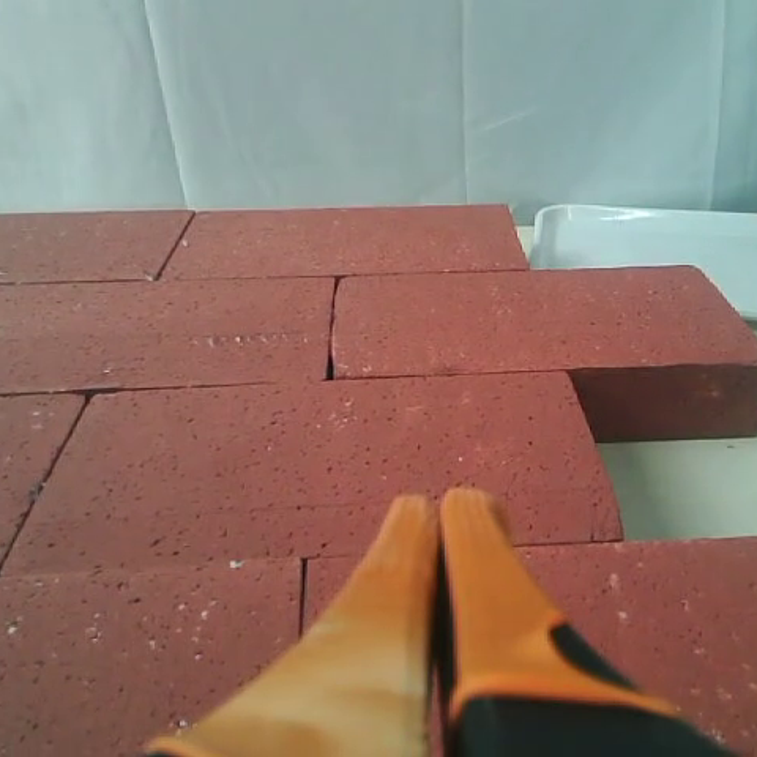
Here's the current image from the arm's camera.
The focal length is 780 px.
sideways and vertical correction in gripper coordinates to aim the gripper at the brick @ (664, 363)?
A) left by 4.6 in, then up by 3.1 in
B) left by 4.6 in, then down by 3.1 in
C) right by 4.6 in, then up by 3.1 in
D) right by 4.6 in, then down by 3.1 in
D) right by 4.6 in, then down by 3.1 in
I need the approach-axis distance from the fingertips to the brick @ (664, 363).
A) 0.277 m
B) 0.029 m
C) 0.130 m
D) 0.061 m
A) 0.277 m
